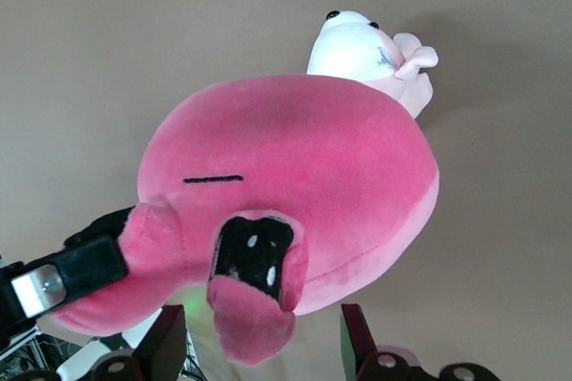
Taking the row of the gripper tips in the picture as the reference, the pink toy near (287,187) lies above it.
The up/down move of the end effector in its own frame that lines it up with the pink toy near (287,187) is 5.2 centimetres up.
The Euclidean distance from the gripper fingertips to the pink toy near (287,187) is 5.7 centimetres.
